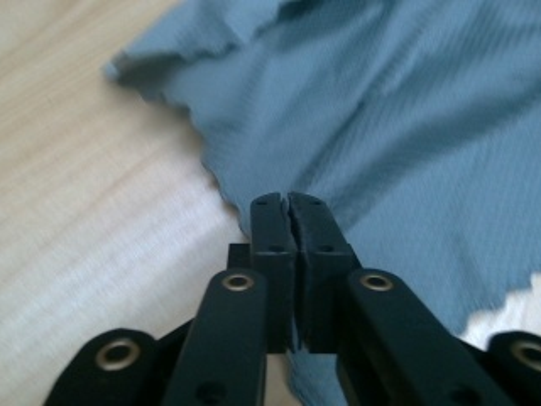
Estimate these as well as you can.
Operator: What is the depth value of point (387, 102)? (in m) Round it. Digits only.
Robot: 0.13
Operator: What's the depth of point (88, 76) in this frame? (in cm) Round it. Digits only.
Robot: 15
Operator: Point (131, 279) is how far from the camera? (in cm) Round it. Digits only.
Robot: 12
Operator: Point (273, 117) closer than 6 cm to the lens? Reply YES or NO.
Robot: NO
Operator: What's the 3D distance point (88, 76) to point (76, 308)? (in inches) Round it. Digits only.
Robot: 4
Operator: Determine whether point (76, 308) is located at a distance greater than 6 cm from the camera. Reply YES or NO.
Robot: YES
